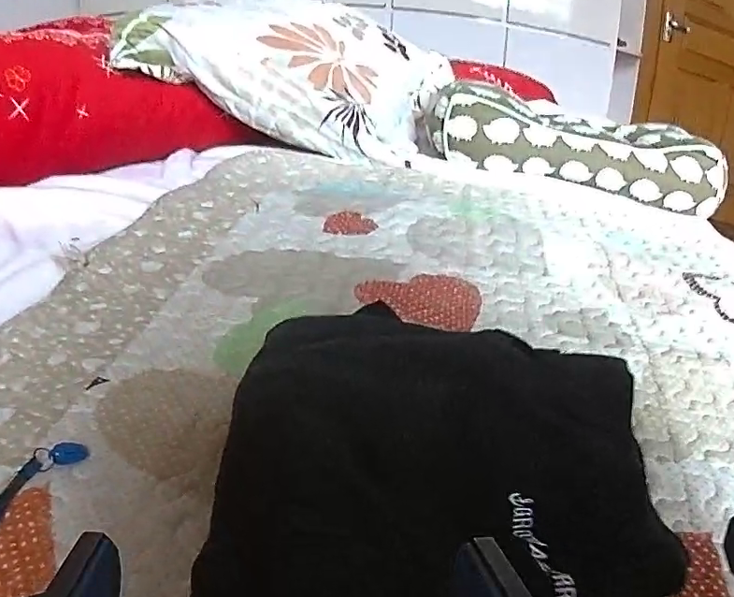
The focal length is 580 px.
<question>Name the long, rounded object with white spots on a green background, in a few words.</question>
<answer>a bolster pillow</answer>
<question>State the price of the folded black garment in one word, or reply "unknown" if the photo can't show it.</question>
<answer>Unknown</answer>
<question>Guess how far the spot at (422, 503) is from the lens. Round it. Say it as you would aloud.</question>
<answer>Nineteen centimetres.</answer>
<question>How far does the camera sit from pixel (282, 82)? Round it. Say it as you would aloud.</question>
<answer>Sixty-eight centimetres.</answer>
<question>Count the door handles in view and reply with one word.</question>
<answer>One</answer>
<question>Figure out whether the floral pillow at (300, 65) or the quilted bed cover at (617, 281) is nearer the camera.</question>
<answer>The quilted bed cover.</answer>
